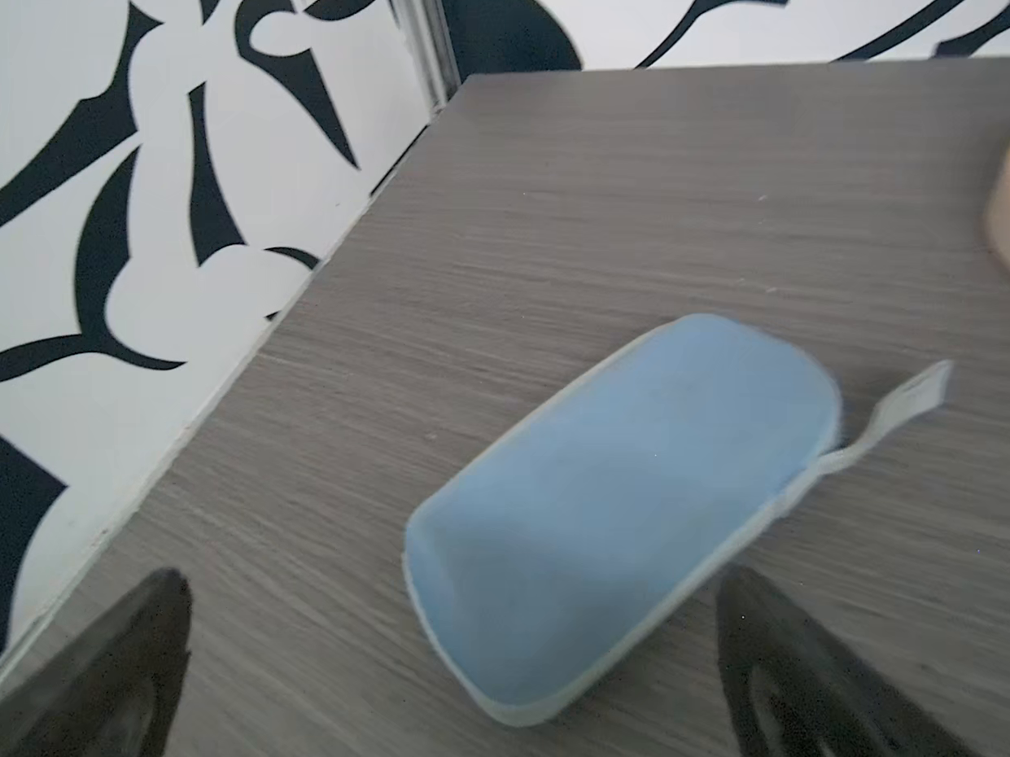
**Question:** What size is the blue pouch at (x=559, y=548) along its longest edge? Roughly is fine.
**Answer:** It measures roughly 18cm.

